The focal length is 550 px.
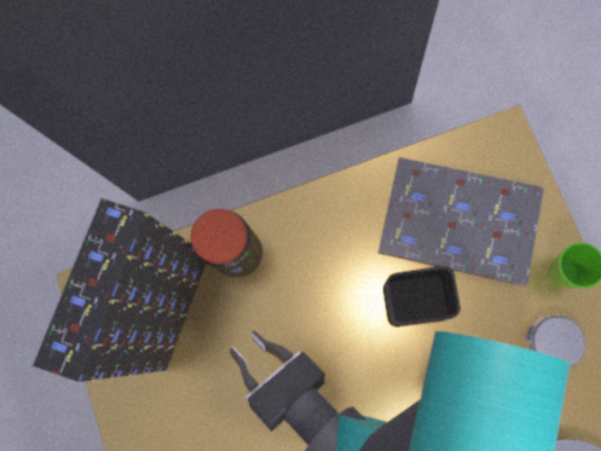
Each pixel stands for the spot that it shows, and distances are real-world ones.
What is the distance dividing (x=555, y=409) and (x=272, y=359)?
0.551 metres

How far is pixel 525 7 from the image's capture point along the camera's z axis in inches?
67.29

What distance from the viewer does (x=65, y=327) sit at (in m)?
0.622

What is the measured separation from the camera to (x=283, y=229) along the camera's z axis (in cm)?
93.8

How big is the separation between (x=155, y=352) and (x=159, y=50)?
1.800ft

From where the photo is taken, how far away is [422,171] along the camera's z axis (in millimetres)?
924

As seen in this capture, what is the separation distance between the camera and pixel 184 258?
82.1 centimetres

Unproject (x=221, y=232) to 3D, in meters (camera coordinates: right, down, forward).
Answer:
(-0.112, 0.011, 0.790)

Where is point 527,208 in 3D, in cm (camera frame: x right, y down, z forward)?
(37.8, -2.8, 89.5)

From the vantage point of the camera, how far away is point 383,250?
0.900 metres

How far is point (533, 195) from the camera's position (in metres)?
0.899

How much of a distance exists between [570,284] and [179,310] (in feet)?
1.985

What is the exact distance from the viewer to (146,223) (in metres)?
0.658

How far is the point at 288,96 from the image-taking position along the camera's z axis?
1360 mm

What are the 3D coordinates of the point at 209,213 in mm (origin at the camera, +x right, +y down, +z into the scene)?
(-130, -17, 798)
